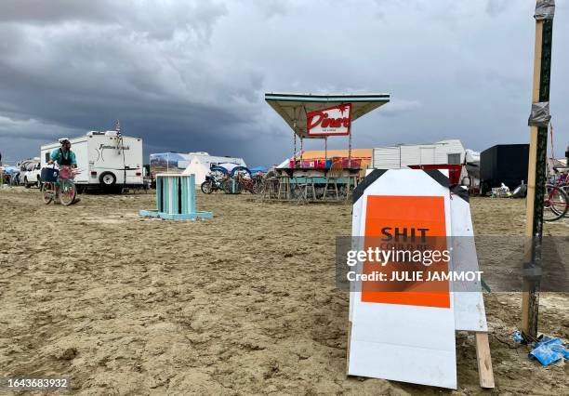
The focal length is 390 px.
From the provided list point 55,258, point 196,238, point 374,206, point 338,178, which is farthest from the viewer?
point 338,178

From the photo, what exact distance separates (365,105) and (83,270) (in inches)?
516

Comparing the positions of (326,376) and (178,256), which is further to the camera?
(178,256)

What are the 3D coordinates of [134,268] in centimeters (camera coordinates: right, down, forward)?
(-172, 80, 448)

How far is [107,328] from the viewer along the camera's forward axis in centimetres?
277

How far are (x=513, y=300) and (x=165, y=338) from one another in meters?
3.03

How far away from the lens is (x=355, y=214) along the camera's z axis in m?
2.44

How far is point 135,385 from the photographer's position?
206cm

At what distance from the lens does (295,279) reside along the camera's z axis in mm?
4129

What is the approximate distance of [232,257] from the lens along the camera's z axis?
515 centimetres

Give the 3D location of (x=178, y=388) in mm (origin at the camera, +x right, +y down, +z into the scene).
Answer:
(-550, 983, 2025)

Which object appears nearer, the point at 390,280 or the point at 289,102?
the point at 390,280

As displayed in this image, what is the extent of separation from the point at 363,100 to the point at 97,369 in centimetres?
1385

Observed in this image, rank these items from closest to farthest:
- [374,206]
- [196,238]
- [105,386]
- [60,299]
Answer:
[105,386] → [374,206] → [60,299] → [196,238]

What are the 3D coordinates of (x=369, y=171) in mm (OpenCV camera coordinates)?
(554, -173, 2551)

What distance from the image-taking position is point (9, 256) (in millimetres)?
4949

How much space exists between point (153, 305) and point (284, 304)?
1.10 meters

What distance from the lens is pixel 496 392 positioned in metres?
2.04

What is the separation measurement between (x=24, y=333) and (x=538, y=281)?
3508mm

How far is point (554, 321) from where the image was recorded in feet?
10.0

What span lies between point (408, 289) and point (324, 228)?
566 cm

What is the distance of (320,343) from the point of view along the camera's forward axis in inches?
102

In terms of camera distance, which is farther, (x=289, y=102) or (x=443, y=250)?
(x=289, y=102)
